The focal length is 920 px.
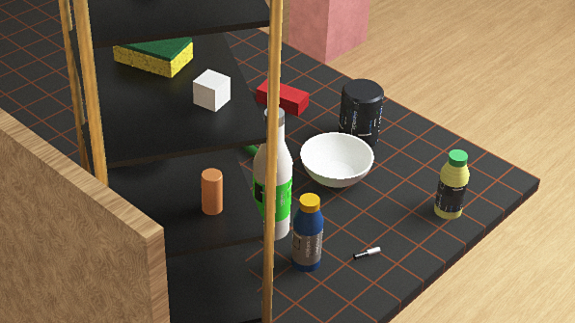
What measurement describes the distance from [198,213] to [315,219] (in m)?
0.19

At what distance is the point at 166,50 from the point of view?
1.21m

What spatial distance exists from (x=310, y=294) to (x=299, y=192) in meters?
0.23

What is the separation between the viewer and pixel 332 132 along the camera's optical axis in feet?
5.56

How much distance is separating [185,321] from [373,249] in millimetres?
320

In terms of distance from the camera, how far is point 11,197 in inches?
39.17

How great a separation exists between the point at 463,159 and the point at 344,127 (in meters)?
0.26

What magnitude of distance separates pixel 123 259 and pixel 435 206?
0.77 meters

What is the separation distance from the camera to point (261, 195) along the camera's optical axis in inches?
55.69

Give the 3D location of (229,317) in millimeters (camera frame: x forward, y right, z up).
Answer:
(1333, -84, -225)

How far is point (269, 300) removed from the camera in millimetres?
1306

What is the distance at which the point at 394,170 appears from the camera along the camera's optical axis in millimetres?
1617

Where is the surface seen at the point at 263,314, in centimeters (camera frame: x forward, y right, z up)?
(132.6, -3.4, -22.0)

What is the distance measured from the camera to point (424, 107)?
285.8 cm

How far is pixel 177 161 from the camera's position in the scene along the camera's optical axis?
1.34 metres

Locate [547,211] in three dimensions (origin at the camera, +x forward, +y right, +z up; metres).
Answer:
(2.502, 0.710, -0.137)

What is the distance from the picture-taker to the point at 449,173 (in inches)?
57.94
